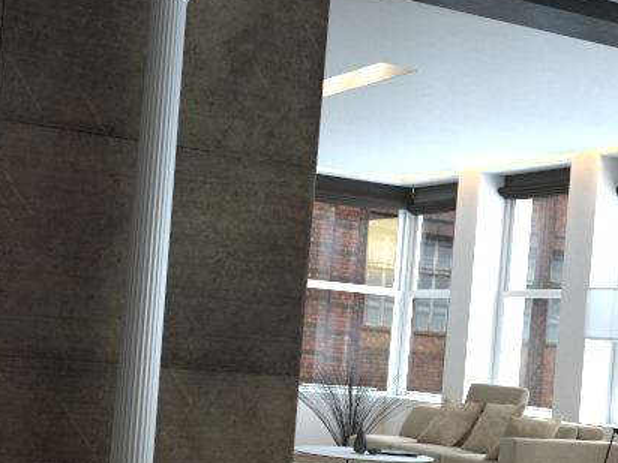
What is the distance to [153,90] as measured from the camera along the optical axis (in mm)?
5795

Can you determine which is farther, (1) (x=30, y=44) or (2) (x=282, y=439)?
(2) (x=282, y=439)

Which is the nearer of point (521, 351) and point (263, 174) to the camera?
point (263, 174)

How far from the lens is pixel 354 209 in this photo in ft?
48.1

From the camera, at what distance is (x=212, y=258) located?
6.18m

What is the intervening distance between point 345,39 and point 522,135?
319 cm

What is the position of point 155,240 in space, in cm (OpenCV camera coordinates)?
(-66, 4, 574)

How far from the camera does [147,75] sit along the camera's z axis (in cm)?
582

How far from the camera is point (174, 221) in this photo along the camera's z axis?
6.11m

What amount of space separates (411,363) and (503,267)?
6.33ft

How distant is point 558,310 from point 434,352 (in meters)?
2.18

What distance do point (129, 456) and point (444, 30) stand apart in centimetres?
328

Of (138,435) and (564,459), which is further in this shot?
(564,459)

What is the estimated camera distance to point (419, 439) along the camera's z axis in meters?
11.4

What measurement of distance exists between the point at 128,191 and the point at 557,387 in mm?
6551

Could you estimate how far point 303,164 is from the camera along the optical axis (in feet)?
21.0

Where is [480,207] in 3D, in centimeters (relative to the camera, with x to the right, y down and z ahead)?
(170, -23, 1313)

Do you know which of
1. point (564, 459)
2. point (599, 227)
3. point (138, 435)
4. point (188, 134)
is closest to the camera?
point (138, 435)

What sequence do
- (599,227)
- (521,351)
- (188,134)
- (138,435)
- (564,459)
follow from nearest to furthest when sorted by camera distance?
(138,435) → (188,134) → (564,459) → (599,227) → (521,351)

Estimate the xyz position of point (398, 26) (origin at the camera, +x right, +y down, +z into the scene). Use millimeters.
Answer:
(509, -1159, 7642)

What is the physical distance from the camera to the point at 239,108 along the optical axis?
6.28 meters

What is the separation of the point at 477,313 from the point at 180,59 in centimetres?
770

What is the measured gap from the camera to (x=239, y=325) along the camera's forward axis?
6.23 meters
